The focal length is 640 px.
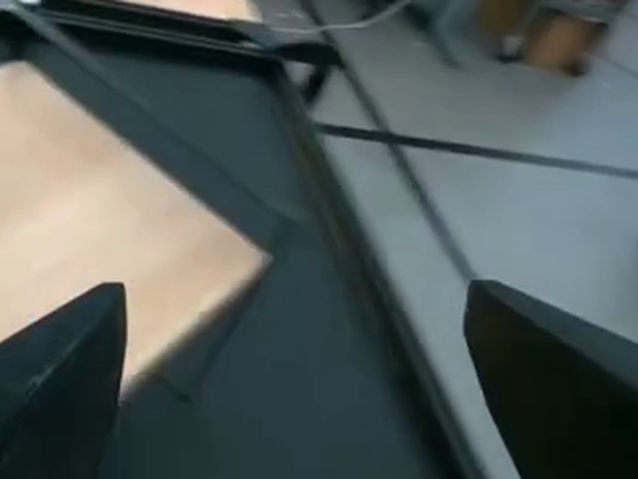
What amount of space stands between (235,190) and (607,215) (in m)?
2.45

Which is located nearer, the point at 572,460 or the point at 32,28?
the point at 572,460

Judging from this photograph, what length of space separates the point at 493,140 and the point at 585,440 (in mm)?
2848

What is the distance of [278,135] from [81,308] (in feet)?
2.01

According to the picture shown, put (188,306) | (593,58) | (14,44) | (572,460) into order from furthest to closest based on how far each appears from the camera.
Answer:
(593,58) > (14,44) > (188,306) > (572,460)

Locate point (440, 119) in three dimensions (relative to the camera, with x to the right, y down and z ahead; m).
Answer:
(0.503, -0.515, 2.765)

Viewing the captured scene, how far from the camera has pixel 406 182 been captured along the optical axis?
2.31 metres

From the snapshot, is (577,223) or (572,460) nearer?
(572,460)

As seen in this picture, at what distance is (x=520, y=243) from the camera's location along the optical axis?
7.599ft

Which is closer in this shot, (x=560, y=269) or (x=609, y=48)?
(x=560, y=269)

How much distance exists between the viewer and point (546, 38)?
351.4 centimetres

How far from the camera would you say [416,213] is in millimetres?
2195

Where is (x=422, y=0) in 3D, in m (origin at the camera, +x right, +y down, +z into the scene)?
(0.556, -1.308, 3.500)

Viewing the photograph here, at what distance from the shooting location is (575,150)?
3.07 meters

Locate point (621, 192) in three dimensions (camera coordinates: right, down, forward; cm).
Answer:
(129.4, -21.3, 293.9)

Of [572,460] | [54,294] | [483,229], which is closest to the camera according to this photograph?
[572,460]

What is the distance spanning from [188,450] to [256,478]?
4.7 centimetres

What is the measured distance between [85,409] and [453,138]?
269.1cm

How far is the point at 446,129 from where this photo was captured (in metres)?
2.73

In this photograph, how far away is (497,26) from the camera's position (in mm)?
3649

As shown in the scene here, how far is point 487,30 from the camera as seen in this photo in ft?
12.29

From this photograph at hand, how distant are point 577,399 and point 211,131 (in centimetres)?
59.5

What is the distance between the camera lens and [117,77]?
0.64m
